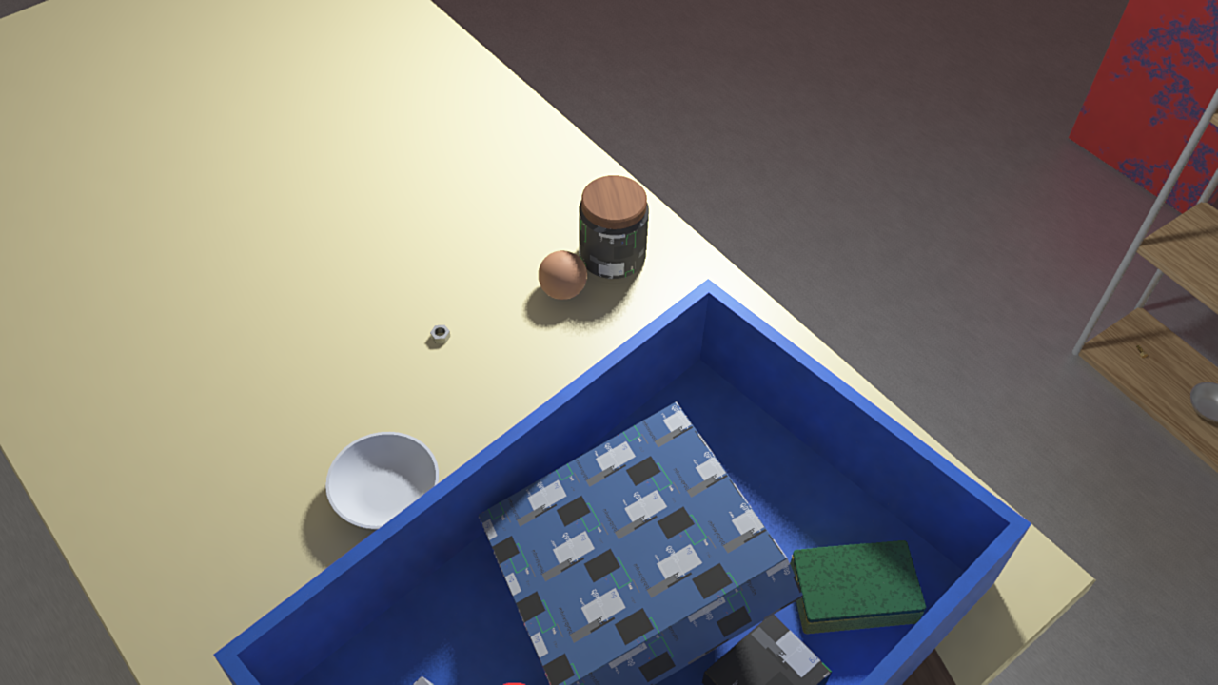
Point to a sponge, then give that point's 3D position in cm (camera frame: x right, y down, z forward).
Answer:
[857, 587], at (23.6, 23.2, 110.2)

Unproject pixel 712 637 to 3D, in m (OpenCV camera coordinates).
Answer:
(0.087, 0.249, 0.980)

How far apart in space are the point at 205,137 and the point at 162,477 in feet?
1.69

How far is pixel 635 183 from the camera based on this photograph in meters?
1.33

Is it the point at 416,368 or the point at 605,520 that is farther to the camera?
the point at 416,368

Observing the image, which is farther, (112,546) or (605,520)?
(112,546)

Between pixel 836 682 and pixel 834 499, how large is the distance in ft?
0.64

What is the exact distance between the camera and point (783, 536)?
3.839ft

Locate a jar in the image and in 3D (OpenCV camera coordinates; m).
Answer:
(613, 226), at (0.005, -0.129, 1.304)

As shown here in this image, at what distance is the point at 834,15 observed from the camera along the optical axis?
3.03 meters

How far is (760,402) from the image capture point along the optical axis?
1258 mm

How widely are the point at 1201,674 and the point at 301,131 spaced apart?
168.4cm

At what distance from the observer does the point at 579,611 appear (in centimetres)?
99.5

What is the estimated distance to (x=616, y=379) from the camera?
1.18 m

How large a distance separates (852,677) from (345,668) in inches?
18.50

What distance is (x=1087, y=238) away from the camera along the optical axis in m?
2.56

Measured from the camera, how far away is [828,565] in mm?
1115

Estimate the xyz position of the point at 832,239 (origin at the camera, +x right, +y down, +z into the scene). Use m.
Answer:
(0.488, -0.226, 2.545)

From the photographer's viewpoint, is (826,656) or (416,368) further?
(416,368)
